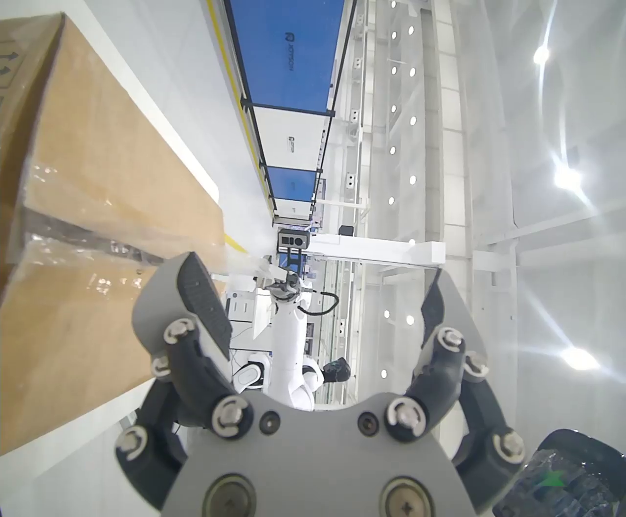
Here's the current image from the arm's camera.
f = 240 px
Prompt: Find the depth of pixel x=177, y=175. (Unit: inches) Format: JSON
Response: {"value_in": 9.5}

Prompt: Depth of pixel x=119, y=175 from the viewer? (Unit: inches) Format: JSON
Response: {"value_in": 6.1}

Prompt: Give the depth of pixel x=515, y=115 relative to the camera. (Unit: inches) Format: JSON
Response: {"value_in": 180.8}

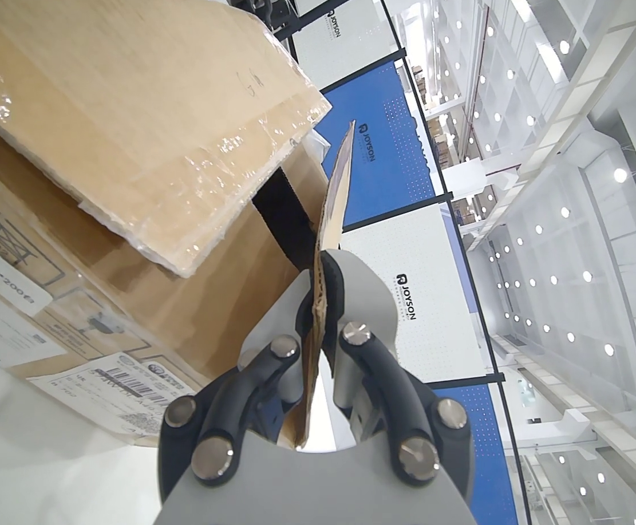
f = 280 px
Prompt: Find the depth of pixel x=402, y=288. (Unit: inches) Format: JSON
Response: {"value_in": 93.5}

Prompt: Depth of pixel x=154, y=468 from the viewer? (Unit: inches) Format: JSON
Response: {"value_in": 9.3}

Prompt: Give the depth of pixel x=482, y=362 relative to the camera. (Unit: inches) Format: JSON
Response: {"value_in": 82.1}

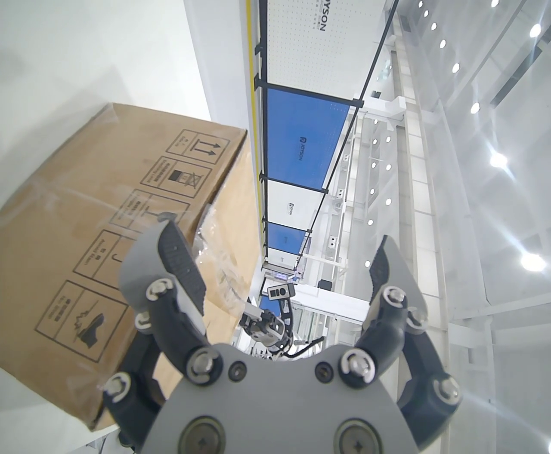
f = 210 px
Prompt: Find the depth of pixel x=351, y=230. (Unit: inches) Format: JSON
Response: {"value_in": 303.0}

Prompt: Depth of pixel x=327, y=311 from the viewer? (Unit: inches) Format: JSON
Response: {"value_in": 236.2}

Prompt: Give the depth of pixel x=346, y=40 relative to the camera. (Unit: inches) Format: JSON
Response: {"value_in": 67.0}

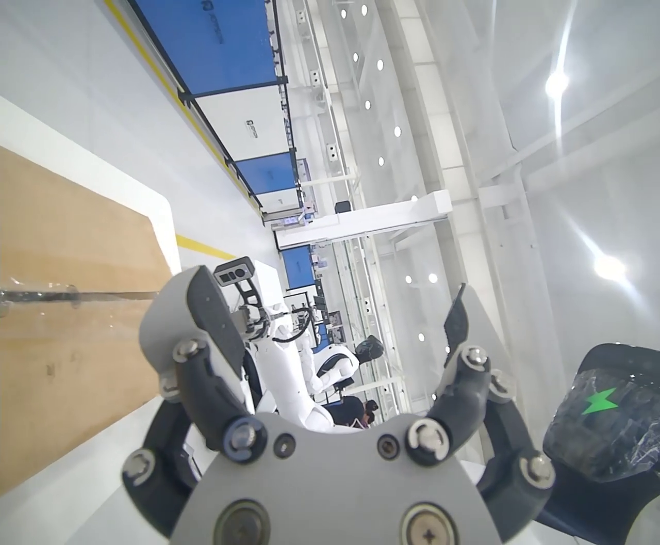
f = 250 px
Prompt: Find the depth of pixel x=365, y=282. (Unit: inches) Format: JSON
Response: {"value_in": 293.4}

Prompt: Depth of pixel x=137, y=400 from the viewer? (Unit: inches) Format: JSON
Response: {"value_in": 9.8}

Prompt: Give the depth of pixel x=407, y=361 relative to the camera. (Unit: inches) Format: JSON
Response: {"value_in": 284.7}

